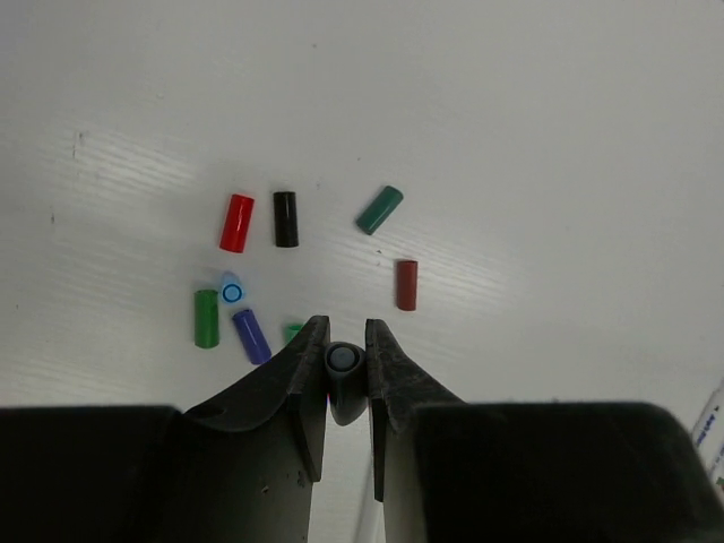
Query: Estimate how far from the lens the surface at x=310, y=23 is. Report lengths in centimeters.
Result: ~23.5 cm.
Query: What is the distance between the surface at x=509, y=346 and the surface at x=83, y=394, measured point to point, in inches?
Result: ~10.3 in.
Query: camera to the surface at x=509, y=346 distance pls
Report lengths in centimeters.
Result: ~31.1 cm.
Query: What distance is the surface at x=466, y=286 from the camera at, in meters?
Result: ~0.292 m.
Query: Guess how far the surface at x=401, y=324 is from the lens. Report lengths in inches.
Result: ~11.1 in.
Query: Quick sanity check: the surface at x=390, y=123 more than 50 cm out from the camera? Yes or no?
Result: No.
